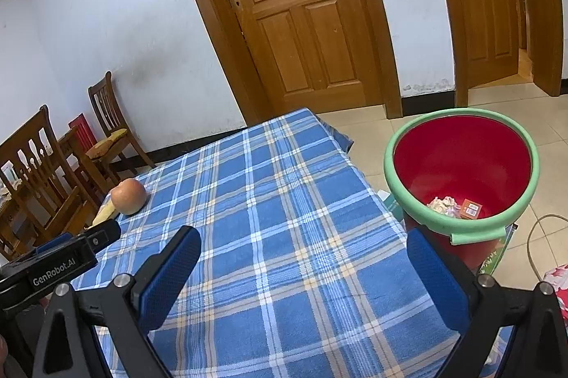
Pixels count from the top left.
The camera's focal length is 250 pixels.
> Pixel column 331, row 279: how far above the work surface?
0.000 m
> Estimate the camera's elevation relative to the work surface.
0.216 m
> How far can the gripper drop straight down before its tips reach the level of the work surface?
0.117 m
